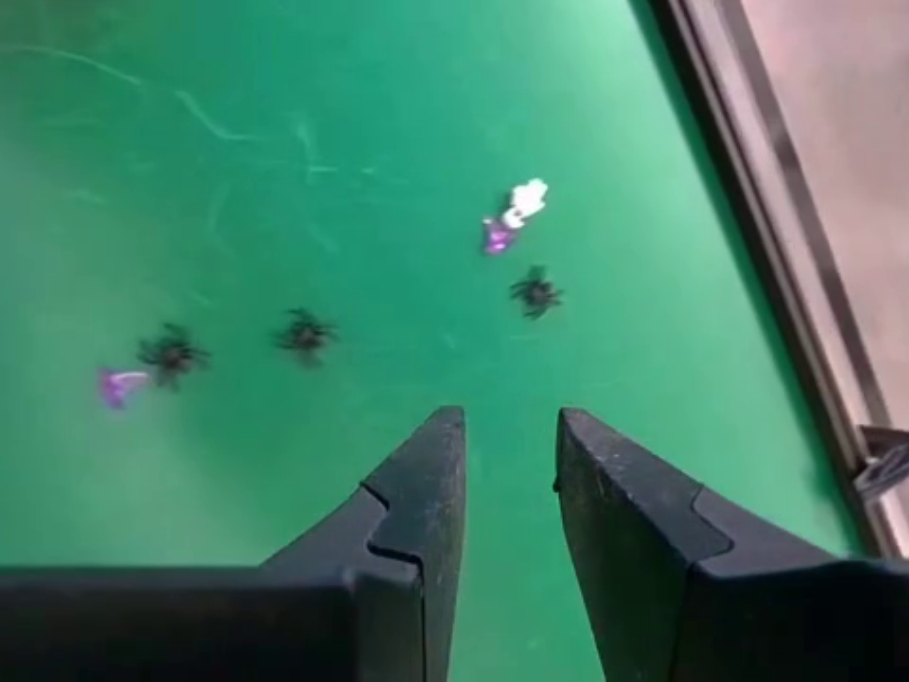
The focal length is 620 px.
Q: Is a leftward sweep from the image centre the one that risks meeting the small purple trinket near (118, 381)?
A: Yes.
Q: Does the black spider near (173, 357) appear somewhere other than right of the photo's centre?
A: Yes.
